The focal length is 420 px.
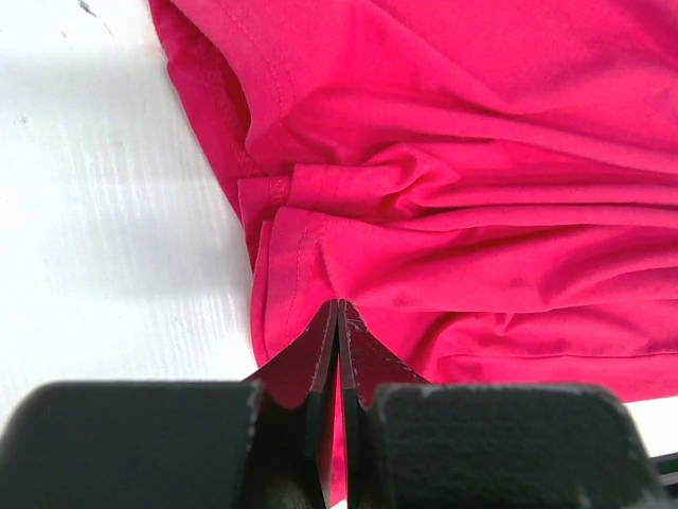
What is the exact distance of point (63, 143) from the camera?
169 mm

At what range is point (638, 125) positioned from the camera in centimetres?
21.4

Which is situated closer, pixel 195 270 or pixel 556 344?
pixel 195 270

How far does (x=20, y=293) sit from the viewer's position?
0.180 metres

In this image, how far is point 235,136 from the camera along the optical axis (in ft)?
0.579

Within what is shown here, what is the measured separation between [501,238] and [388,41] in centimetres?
10.7

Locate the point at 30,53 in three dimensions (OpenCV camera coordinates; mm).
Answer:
(-121, -80, 160)

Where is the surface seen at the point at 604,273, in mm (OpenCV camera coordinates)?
(140, 6, 219)

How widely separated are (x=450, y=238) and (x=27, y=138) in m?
0.188

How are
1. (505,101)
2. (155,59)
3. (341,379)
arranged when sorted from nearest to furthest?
(341,379) < (155,59) < (505,101)

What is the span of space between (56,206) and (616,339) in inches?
11.92

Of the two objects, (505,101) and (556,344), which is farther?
(556,344)

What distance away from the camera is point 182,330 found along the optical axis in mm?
198

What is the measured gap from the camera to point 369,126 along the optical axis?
7.29 inches

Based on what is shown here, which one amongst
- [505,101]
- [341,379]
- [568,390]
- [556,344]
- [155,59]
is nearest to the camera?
[568,390]

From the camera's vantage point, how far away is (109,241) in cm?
18.2

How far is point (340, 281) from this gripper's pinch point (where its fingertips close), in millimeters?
34

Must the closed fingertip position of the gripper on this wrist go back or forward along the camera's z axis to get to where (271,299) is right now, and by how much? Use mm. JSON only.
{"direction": "forward", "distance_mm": 31}

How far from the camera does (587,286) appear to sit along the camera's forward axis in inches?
8.85

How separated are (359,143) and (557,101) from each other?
0.327 ft

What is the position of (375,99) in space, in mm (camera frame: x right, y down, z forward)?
(15, -71, 181)

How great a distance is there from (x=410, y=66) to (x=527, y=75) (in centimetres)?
6.0

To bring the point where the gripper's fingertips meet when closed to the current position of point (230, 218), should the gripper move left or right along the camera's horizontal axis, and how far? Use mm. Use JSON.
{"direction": "left", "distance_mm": 49}

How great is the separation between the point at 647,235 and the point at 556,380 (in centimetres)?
9.7

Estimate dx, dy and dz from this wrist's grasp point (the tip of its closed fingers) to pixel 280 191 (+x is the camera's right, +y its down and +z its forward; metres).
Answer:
(-0.024, -0.046, 0.023)

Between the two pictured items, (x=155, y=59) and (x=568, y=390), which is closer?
(x=568, y=390)

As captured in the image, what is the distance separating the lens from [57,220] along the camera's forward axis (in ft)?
0.576
